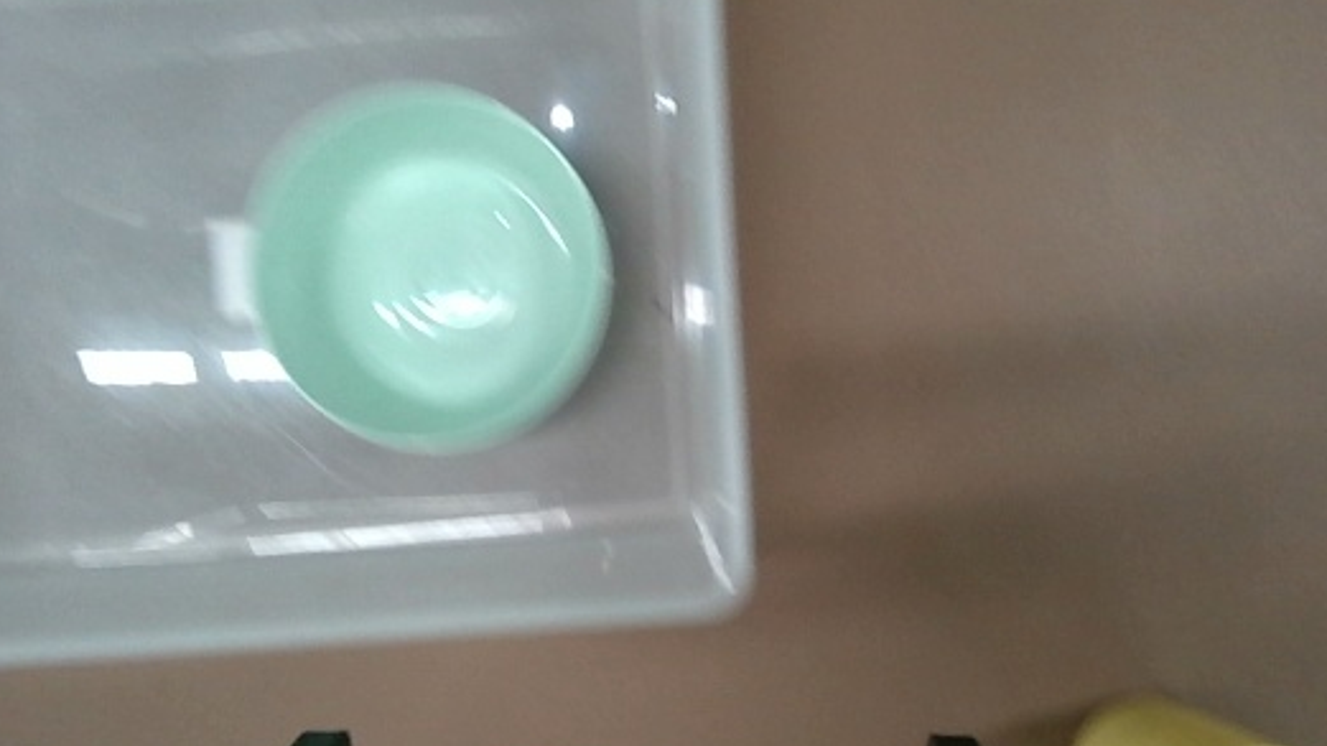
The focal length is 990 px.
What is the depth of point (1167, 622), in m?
0.40
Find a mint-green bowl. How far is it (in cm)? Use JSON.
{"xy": [434, 271], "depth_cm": 37.6}
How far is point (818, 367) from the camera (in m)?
0.39
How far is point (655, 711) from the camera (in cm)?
39.3
